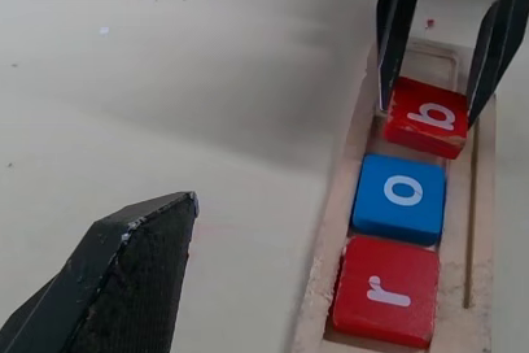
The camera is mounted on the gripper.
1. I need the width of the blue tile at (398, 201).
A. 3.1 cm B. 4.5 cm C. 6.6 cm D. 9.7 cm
A.
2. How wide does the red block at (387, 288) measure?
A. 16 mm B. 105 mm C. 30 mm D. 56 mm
C.
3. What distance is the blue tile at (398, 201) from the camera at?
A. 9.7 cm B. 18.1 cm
B.
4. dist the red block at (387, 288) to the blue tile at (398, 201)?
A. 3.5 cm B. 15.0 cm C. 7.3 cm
A.
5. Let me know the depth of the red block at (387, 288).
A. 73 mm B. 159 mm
B.
